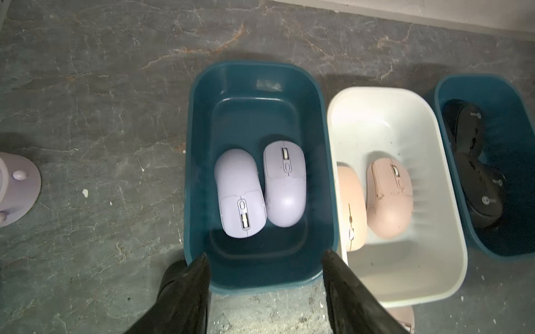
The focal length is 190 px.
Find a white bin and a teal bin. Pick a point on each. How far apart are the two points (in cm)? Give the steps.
White bin: pixel (381, 122), depth ≈ 30.7 cm
Teal bin: pixel (257, 103), depth ≈ 29.2 cm
Difference across the image ≈ 20.5 cm
Depth difference = 30.7 - 29.2 = 1.5 cm
Total distance = √(difference across the image² + depth difference²) = √(20.5² + 1.5²) = 20.6 cm
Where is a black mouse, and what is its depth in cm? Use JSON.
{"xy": [483, 201], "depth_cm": 24.3}
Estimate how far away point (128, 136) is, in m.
0.264
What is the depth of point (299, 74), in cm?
24.6
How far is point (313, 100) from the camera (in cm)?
24.9
